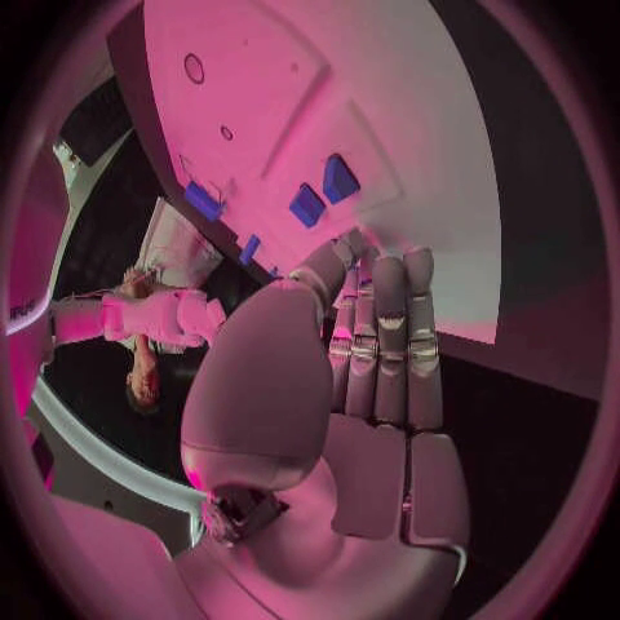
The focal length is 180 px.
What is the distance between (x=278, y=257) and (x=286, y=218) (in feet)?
0.328

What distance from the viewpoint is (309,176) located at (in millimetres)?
108

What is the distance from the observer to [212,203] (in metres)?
0.216

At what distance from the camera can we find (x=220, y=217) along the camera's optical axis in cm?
29.3

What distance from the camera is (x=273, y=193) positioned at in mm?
149

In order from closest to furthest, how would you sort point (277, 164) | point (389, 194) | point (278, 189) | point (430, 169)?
point (430, 169) < point (389, 194) < point (277, 164) < point (278, 189)

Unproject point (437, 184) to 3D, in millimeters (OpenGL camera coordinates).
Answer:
(65, 52, -68)

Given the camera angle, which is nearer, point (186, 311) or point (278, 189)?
point (278, 189)

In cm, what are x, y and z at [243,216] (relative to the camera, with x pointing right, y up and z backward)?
(-9.8, 10.7, -22.8)

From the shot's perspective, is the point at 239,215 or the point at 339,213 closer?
the point at 339,213

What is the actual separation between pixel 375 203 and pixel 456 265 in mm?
70

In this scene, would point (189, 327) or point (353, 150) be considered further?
point (189, 327)

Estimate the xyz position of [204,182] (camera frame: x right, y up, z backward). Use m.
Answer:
(-0.126, 0.120, -0.164)

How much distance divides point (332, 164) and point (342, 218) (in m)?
0.044

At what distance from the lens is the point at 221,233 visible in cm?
39.5

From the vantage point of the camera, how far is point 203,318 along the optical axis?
1.121 feet

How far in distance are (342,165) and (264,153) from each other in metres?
0.066

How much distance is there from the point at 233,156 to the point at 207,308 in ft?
0.933

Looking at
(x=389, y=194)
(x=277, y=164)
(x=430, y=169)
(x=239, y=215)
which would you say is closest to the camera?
(x=430, y=169)

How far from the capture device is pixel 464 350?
0.594ft

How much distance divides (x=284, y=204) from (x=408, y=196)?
11.0cm

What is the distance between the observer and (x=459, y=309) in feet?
0.429

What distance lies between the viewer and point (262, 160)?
0.117m
